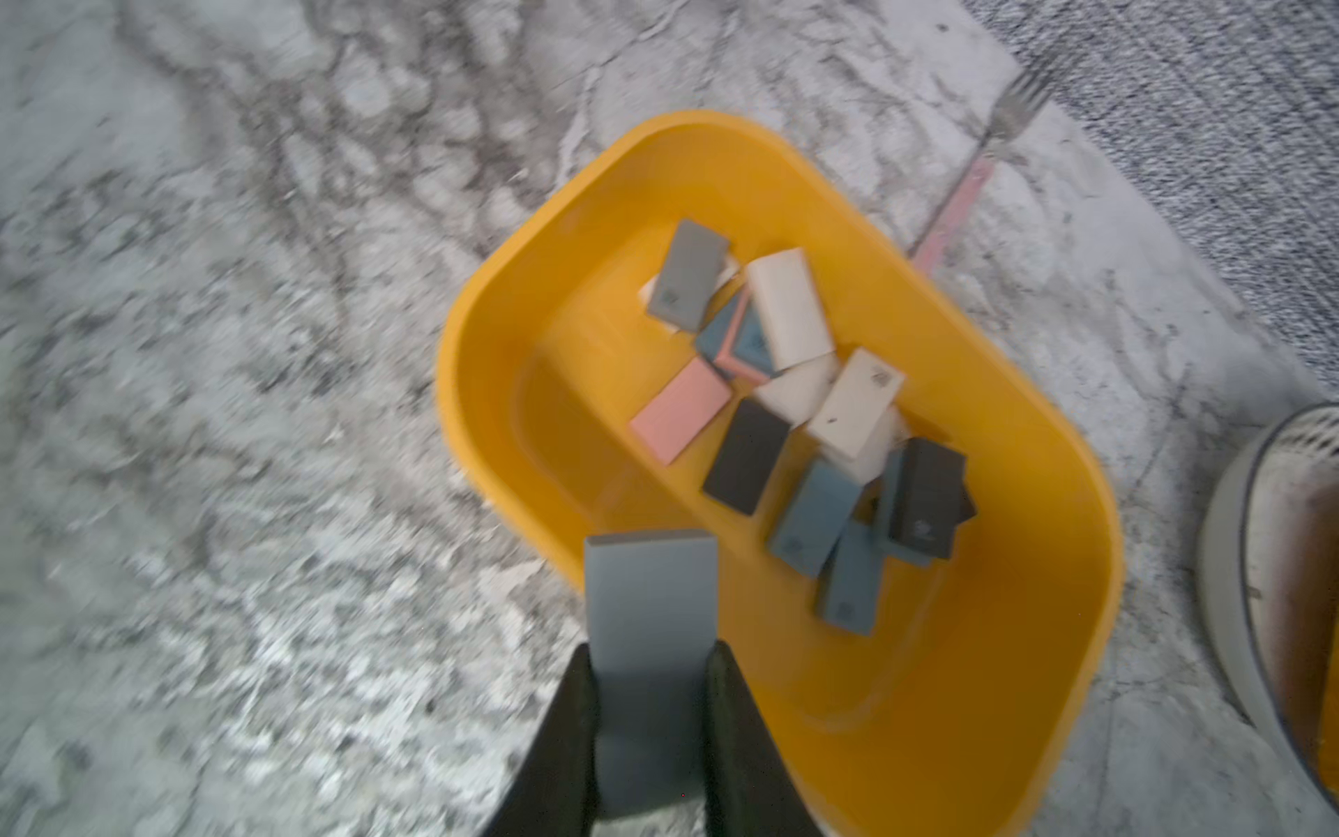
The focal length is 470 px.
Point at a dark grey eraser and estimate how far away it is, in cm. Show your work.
Position in the image: (685, 283)
Edge pixels: (670, 324), (707, 228)
Apparent span = sqrt((707 - 670)^2 + (324 - 228)^2) = 103 px
True span: about 4.7 cm
Distance = focal length * true span / apparent span = 470 * 4.7 / 103 = 21.4 cm
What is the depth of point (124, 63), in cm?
20.5
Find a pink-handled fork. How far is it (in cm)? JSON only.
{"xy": [1025, 94], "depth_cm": 31.8}
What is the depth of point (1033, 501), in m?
0.204
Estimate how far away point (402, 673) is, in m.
0.181
